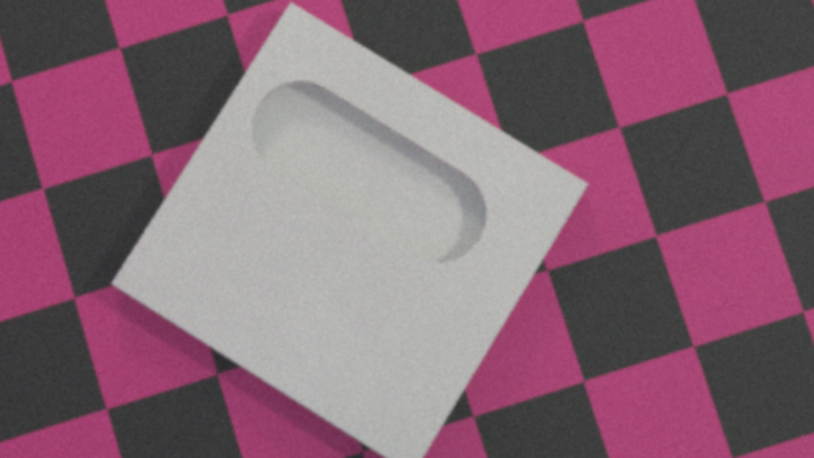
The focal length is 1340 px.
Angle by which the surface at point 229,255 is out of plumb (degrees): 90°
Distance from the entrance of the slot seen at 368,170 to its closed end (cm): 0.9 cm
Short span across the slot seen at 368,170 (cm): 3.7 cm
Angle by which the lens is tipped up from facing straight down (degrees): 5°
